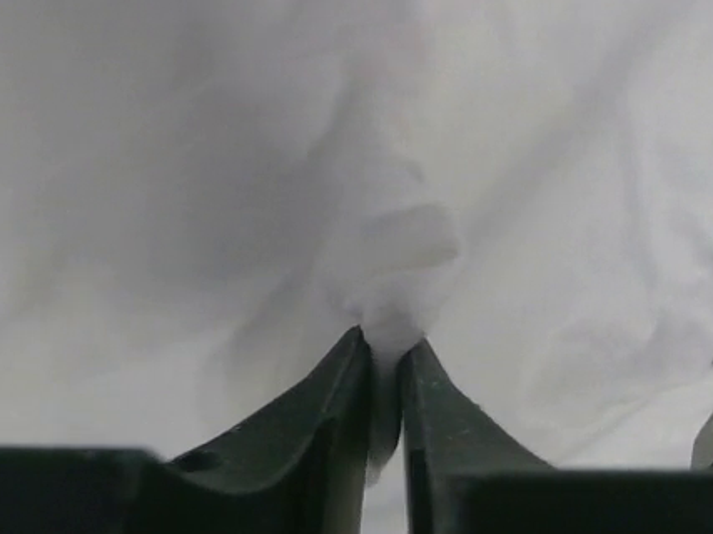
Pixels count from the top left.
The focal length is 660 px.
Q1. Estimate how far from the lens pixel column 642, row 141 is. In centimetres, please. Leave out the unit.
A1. 19.9

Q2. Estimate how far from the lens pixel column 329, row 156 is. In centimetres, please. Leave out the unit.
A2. 15.9

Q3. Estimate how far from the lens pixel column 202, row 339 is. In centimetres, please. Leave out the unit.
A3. 16.8

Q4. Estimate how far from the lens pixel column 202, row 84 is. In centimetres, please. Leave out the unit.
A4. 13.9

